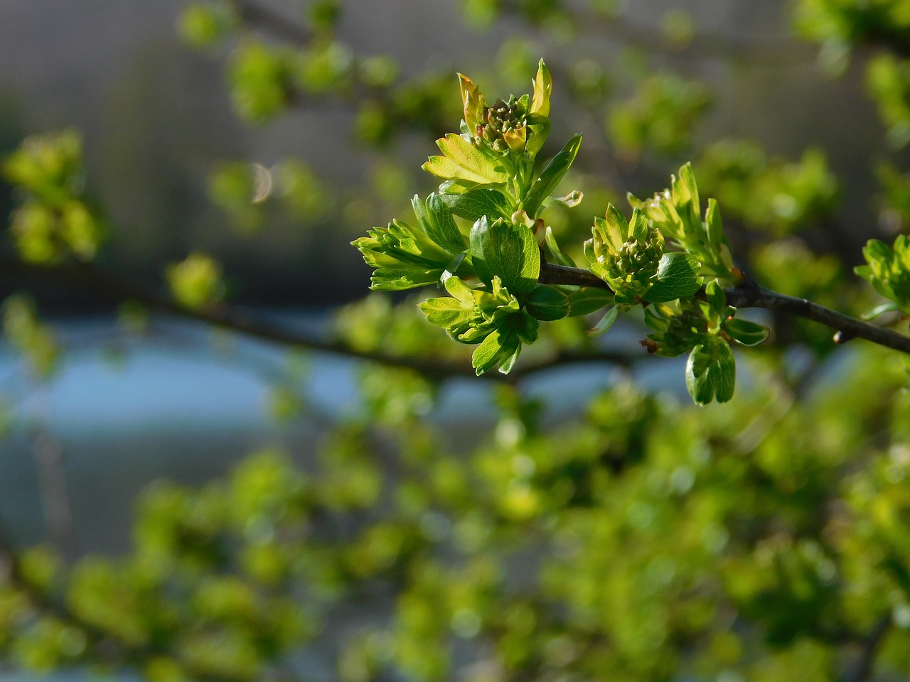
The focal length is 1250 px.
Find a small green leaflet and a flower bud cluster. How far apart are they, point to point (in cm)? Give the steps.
Small green leaflet: at (551, 176), depth ~ 21.1 cm
Flower bud cluster: at (625, 253), depth ~ 21.1 cm
Offset in the image plane ~ 1.8 cm
Depth offset = 21.1 - 21.1 = 0.0 cm
Total distance = sqrt(offset in the image plane**2 + depth offset**2) = sqrt(1.8**2 + 0.0**2) = 1.8 cm
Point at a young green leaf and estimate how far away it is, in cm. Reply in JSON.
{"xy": [464, 163], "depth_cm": 21.2}
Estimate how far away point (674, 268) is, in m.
0.210
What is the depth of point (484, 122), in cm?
21.0
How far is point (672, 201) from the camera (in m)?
0.230
